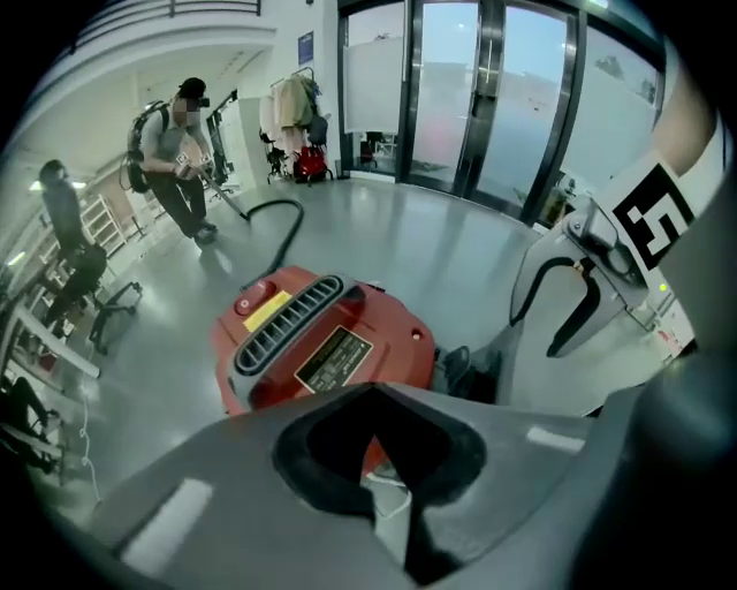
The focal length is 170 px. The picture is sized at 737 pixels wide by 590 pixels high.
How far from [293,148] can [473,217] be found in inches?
88.48

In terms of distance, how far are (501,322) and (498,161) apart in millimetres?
1704

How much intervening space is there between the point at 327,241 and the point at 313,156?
5.340 ft

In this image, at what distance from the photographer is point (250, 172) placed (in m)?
2.226

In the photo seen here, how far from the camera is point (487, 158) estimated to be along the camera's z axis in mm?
1252

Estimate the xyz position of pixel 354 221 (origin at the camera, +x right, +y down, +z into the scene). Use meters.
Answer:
(-0.115, -0.543, 1.201)

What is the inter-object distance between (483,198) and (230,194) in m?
4.857

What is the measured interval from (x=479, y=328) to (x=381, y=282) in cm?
46.0

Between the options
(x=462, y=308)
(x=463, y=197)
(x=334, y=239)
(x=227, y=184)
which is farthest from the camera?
(x=227, y=184)

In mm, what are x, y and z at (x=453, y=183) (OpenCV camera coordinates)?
(922, -1250, 1617)

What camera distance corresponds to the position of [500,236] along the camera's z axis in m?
1.113

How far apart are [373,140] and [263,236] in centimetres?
193.3

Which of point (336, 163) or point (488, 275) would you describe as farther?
point (336, 163)

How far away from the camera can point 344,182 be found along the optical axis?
1960 millimetres

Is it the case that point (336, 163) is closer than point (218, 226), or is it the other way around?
point (218, 226)

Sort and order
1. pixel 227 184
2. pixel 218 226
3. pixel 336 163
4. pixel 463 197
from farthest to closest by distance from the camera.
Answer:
pixel 227 184
pixel 336 163
pixel 463 197
pixel 218 226

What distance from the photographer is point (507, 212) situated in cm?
142.8

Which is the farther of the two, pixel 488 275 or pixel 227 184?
pixel 227 184

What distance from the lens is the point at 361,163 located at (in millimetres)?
2121

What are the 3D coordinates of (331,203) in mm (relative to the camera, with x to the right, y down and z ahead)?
(-357, -857, 1464)

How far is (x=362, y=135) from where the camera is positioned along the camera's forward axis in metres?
1.814

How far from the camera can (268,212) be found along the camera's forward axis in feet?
4.539

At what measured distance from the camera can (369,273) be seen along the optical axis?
82.9cm
